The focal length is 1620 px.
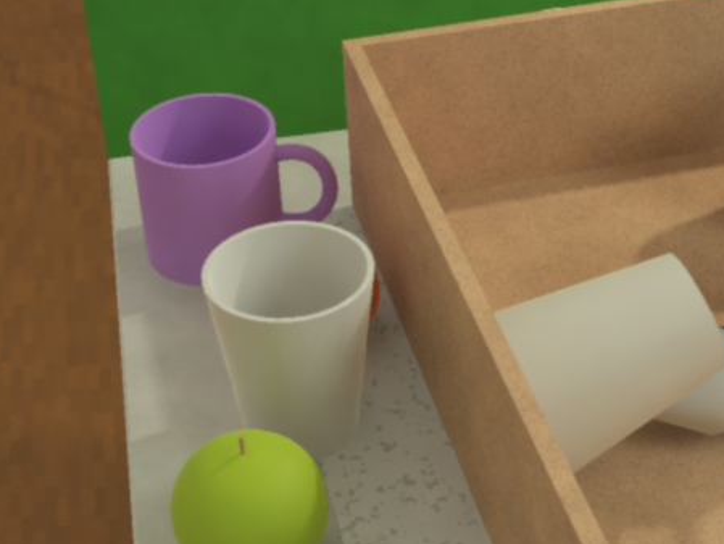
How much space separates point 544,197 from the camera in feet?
3.439

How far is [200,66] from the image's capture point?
1.330 m

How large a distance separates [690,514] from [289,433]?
0.208 meters

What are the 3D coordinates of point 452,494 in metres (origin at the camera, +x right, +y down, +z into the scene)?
(0.046, 0.114, 0.834)

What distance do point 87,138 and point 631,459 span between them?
1746 mm

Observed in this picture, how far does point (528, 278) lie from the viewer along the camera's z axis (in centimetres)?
97.8

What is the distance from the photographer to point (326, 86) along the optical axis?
1.360 metres

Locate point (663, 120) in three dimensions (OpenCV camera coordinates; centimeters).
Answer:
(19.9, -10.0, 106.3)

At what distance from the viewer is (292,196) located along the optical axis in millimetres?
1072

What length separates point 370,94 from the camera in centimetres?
93.2

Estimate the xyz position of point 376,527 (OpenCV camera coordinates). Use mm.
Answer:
(7, 128, 818)

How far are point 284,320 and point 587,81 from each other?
33.7 cm

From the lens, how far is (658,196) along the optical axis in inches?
41.08

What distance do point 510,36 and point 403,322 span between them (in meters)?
0.196

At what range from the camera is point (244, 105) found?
39.61 inches

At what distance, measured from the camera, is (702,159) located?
107.7cm
